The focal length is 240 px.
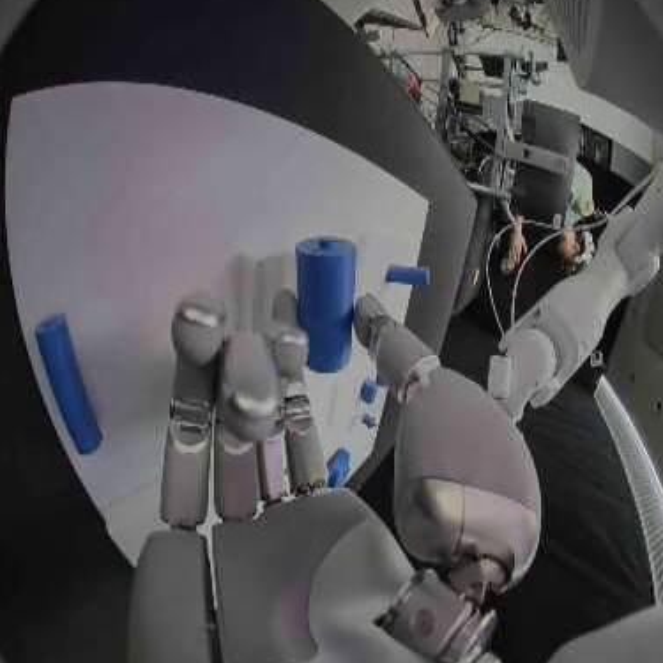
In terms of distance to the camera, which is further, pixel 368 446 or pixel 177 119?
pixel 368 446

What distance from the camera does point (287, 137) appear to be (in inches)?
4.84

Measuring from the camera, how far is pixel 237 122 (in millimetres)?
100

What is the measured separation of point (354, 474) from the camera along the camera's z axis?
41.7cm

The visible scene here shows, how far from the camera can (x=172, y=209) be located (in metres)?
0.090

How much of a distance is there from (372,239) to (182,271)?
6.51 inches

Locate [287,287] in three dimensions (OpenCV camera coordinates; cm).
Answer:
(-3.0, -2.4, 15.8)

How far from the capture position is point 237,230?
0.393 feet

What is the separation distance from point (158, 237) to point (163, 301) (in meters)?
0.025

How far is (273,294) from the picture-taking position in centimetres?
15.1

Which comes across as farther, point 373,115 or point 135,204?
point 373,115

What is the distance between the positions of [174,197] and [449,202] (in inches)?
16.98

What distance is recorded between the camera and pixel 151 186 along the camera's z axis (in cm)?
8.0

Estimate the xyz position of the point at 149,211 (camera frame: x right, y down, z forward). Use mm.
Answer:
(-81, -45, 82)

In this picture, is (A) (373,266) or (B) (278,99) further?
(A) (373,266)

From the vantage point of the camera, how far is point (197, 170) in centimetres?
9.3

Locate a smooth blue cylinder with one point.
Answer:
[326, 301]
